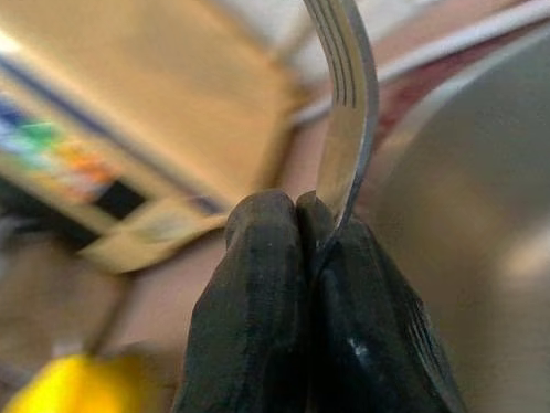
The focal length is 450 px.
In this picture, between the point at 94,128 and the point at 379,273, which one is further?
the point at 94,128

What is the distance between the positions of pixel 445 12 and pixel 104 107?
0.737ft

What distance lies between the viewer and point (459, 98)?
232mm

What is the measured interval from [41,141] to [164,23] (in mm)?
108

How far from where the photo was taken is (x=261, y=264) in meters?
0.065

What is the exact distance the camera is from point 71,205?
31.5 centimetres

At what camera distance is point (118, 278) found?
41.6cm

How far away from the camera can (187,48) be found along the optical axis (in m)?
0.287

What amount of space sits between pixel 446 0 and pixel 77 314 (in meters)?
0.379

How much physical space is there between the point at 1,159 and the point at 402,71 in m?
0.274

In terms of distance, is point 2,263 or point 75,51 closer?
point 75,51

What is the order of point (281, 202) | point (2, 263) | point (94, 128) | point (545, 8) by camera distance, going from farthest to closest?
point (2, 263), point (94, 128), point (545, 8), point (281, 202)

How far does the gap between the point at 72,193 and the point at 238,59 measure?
0.152 metres

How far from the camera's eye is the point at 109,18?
0.834 ft

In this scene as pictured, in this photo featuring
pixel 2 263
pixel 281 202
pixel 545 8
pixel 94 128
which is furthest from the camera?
pixel 2 263

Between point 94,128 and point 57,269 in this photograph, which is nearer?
point 94,128

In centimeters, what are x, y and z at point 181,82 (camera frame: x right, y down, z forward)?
(-5.9, -7.8, 27.3)

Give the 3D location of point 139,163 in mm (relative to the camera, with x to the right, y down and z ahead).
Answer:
(-80, -25, 259)

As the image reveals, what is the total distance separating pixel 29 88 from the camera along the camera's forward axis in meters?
0.237

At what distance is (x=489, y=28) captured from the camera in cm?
23.6

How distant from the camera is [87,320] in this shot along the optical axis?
1.275 feet

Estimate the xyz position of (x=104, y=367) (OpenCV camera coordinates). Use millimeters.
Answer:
(-98, 92, 254)

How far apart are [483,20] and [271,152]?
0.487ft
